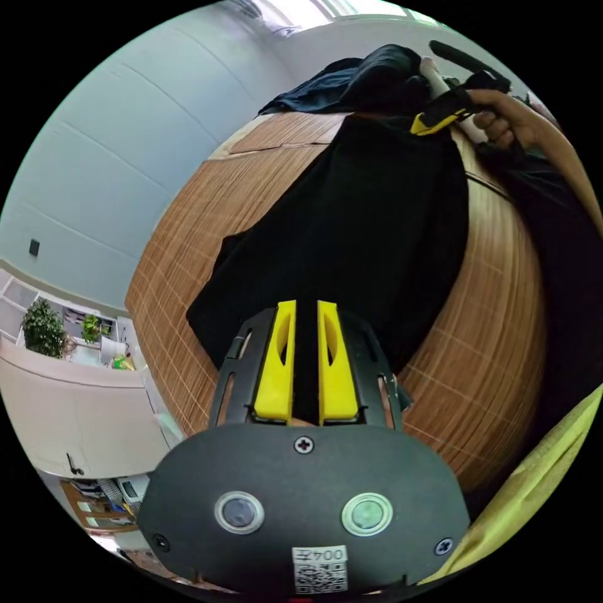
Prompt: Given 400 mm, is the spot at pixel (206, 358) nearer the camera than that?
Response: Yes.

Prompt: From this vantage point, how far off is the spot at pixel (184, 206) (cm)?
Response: 58.5 cm.

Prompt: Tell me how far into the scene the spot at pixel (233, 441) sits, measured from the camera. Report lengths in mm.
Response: 45 mm.

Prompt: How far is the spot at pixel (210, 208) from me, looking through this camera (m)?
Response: 0.488 m.

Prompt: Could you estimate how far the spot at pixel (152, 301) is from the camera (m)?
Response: 0.498 m.

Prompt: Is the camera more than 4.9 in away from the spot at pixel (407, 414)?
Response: Yes.

